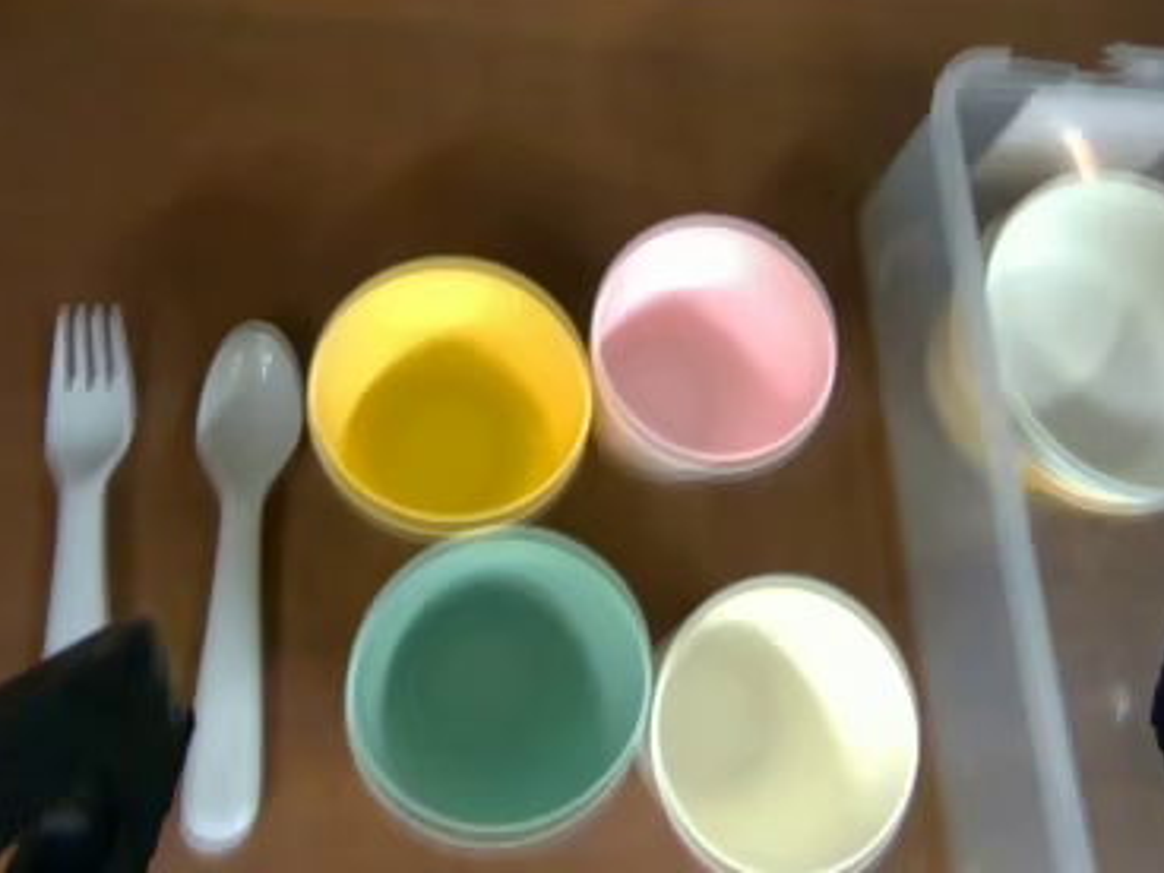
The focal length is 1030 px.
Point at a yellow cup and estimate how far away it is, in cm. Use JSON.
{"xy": [447, 387], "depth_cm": 35.2}
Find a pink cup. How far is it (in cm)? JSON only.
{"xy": [716, 330], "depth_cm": 35.4}
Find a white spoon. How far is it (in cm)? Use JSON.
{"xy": [251, 400], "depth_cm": 34.9}
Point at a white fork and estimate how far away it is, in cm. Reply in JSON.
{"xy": [90, 409], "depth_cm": 33.9}
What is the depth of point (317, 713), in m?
0.329
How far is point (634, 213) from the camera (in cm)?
41.3
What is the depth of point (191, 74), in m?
0.391
